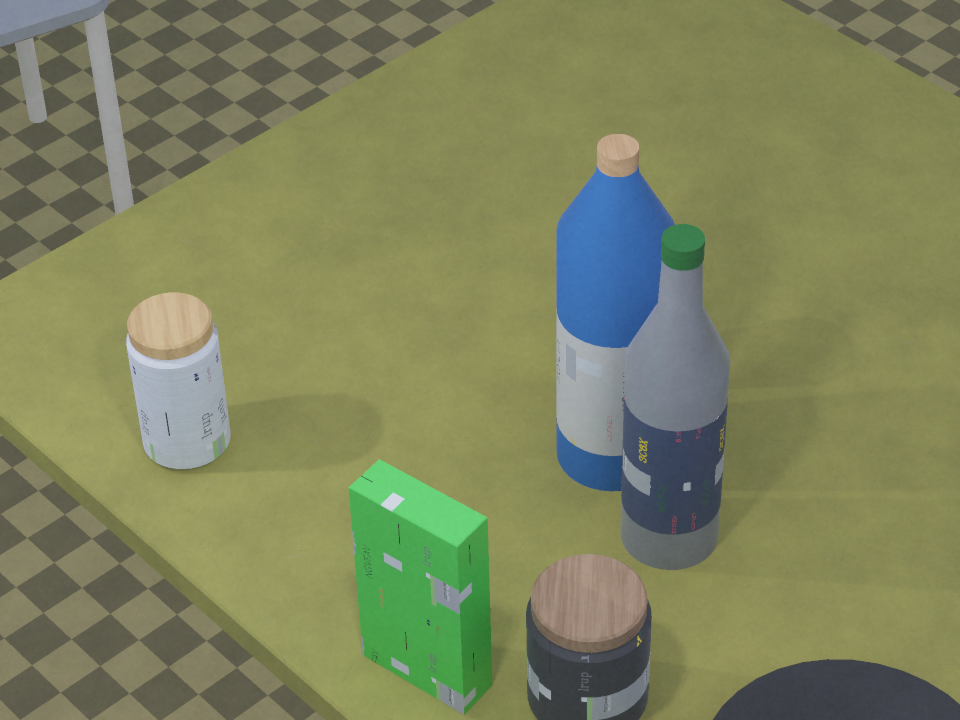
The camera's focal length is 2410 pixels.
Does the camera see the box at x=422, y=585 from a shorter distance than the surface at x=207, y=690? yes
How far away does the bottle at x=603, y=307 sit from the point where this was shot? It's 177 centimeters away.
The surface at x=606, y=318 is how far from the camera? Somewhere near 178 centimeters.
